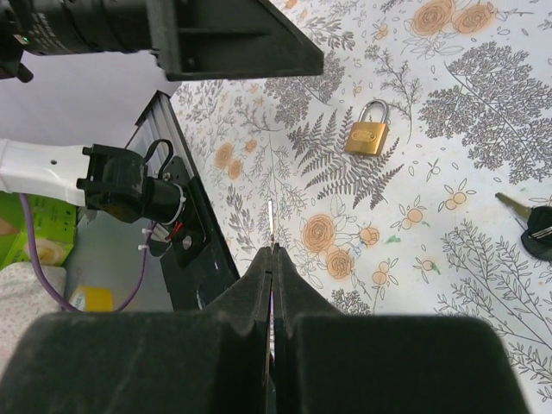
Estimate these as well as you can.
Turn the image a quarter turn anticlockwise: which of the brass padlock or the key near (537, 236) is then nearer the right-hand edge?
The key.

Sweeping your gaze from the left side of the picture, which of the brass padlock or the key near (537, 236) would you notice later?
The key.

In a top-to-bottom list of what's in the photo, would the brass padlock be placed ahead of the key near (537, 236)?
Yes.

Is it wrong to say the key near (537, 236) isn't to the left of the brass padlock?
No.

